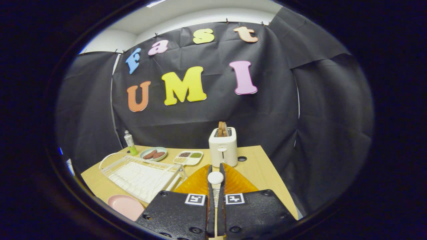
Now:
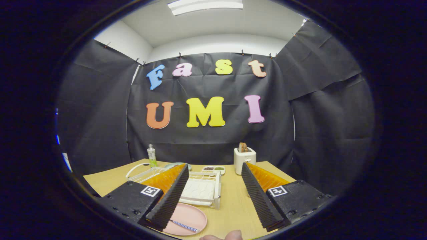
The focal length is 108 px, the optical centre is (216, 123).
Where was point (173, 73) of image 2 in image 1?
[149, 53]
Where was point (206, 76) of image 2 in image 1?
[183, 48]
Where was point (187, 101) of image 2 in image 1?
[163, 77]
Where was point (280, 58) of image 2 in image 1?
[273, 25]
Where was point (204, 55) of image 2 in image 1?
[181, 29]
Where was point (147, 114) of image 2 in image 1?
[128, 98]
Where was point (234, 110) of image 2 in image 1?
[216, 80]
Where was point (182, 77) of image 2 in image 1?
[157, 54]
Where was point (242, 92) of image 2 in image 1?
[227, 59]
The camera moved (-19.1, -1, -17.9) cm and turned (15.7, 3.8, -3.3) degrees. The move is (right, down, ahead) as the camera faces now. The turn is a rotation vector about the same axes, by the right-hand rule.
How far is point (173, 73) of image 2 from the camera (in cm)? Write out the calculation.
In image 1: (149, 53)
Lens distortion: too large to triangulate
Estimated depth ≈ 97.4 cm
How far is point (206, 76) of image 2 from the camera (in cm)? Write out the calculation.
In image 1: (183, 48)
Lens distortion: too large to triangulate
Estimated depth ≈ 98.2 cm
